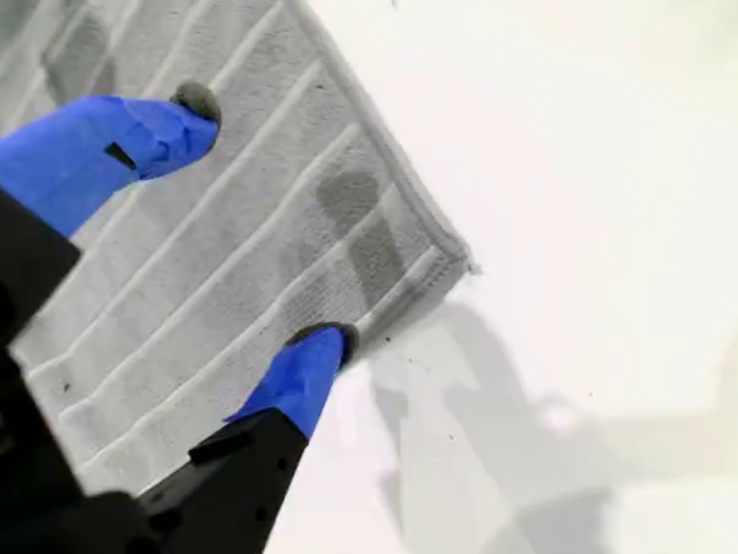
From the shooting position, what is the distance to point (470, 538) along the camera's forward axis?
15.6 cm

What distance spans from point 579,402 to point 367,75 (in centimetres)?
10.3

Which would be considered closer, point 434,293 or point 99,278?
point 434,293

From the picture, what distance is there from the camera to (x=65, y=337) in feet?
0.741

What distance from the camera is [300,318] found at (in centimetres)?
17.2

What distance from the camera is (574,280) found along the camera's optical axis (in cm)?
13.6

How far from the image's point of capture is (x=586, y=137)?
0.130m

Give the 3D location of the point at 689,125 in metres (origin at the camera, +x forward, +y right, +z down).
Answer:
(0.121, 0.070, -0.033)

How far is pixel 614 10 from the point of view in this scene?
0.407ft

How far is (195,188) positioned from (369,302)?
0.072 m

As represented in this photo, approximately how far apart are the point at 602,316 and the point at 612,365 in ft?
0.040

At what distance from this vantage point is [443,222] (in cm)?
14.8

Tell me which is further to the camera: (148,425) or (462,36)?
(148,425)

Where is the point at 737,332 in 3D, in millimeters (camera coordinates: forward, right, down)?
(122, 81, 12)

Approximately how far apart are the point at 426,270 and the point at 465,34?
61 millimetres

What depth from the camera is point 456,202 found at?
0.146 meters

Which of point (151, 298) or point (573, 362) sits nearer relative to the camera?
point (573, 362)

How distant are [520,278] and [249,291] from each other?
0.086 m

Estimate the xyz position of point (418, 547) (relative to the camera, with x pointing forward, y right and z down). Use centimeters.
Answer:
(16.4, 1.5, 8.0)

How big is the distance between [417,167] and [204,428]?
0.119 meters

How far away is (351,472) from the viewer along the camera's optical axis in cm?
17.3
